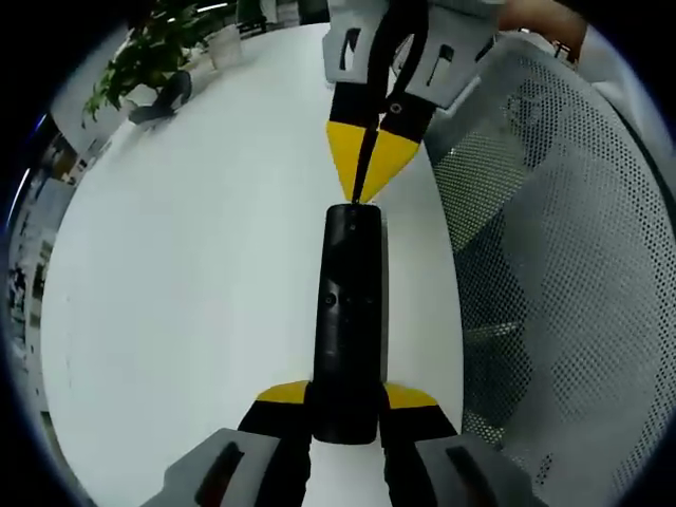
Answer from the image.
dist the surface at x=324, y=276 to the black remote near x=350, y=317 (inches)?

1.1 inches.

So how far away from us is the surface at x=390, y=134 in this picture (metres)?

0.097 metres.

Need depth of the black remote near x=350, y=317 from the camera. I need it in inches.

4.8 inches.

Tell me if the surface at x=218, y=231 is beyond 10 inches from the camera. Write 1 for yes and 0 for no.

0

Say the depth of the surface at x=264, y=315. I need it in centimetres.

14.7 centimetres.

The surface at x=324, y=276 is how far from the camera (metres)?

0.131 metres.

